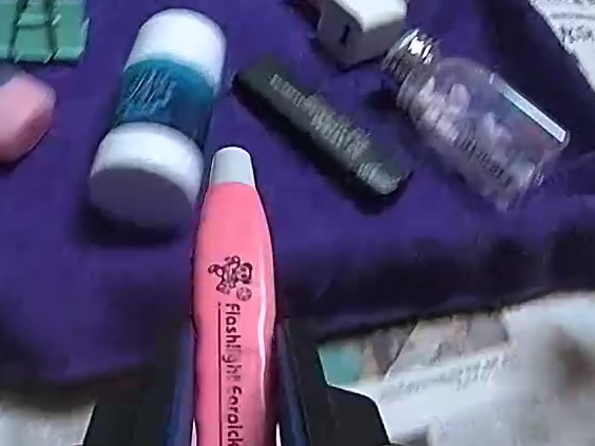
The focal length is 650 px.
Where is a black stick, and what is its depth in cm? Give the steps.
Position in the image: (318, 130)
Edges: (252, 66), (397, 192)
Size in pixels = √((397 - 252)² + (192 - 66)²) = 192 px
True size ≈ 7.7 cm
Distance from the camera = focal length · true size / size in pixels = 650 · 7.7 / 192 = 26.1 cm
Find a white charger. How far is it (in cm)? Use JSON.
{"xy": [360, 19], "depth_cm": 26.7}
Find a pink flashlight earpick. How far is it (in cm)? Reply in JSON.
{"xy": [236, 288], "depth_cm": 12.3}
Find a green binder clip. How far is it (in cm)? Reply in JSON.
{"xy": [36, 30], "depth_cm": 25.8}
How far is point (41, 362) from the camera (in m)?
0.169
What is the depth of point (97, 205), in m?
0.210
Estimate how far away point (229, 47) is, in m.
0.282
